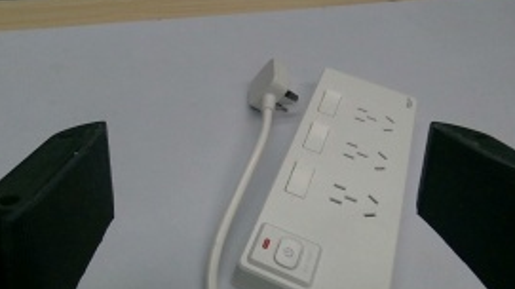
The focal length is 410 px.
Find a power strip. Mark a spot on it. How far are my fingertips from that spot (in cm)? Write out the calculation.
Where the fingertips would meet: pixel (276, 150), depth ≈ 11.2 cm
Power strip: pixel (331, 191), depth ≈ 27.7 cm
Ahead = object depth - fingertip depth = 27.7 - 11.2 = 16.5 cm
Right of the fingertips ≈ 5.2 cm
Down from the fingertips ≈ 3.0 cm
Total distance = sqrt(ahead^2 + right^2 + down^2) = sqrt(16.5^2 + 5.2^2 + 3.0^2) = 17.6 cm
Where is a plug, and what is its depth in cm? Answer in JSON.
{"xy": [274, 90], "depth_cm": 33.5}
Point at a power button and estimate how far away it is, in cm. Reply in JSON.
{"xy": [284, 251], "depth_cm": 23.9}
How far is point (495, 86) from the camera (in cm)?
43.1
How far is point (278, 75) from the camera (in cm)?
33.8
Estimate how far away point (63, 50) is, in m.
0.376
